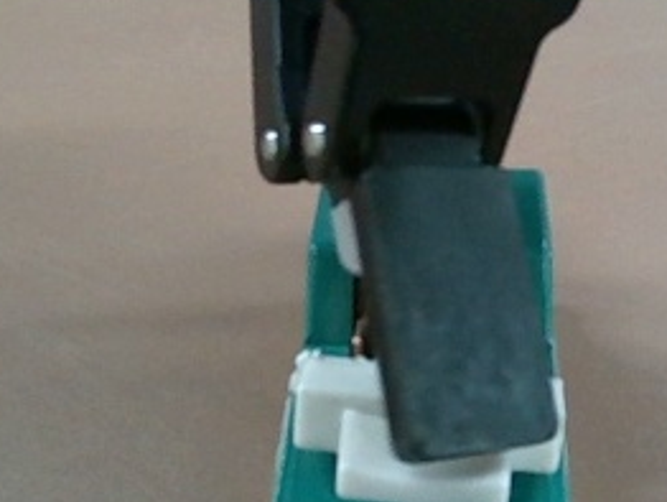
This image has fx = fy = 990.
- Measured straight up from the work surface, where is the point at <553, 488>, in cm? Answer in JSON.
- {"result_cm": 3.0}
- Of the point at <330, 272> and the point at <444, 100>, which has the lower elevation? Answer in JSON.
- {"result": "point at <330, 272>"}
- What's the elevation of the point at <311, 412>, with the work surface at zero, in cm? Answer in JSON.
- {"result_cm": 3.8}
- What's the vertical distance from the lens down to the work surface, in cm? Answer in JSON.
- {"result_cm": 14.2}
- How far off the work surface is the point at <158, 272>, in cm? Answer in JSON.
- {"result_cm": 0.0}
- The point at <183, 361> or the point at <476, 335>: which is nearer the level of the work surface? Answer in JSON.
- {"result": "point at <183, 361>"}
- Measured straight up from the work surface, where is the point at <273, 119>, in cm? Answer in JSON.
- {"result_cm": 6.9}
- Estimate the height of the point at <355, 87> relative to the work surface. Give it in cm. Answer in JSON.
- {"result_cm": 8.1}
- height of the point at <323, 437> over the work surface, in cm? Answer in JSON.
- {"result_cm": 3.4}
